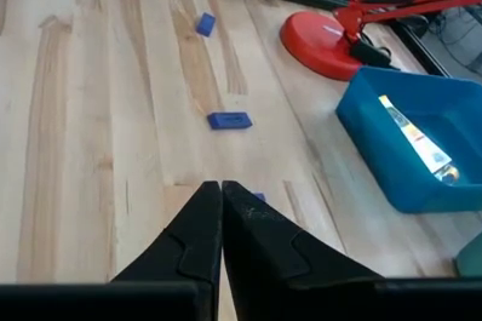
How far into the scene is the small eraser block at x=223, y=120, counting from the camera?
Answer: 17.4 in.
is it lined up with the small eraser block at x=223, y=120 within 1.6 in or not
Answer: No.
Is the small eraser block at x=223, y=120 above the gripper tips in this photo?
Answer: Yes.
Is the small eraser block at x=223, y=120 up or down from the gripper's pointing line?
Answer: Down.
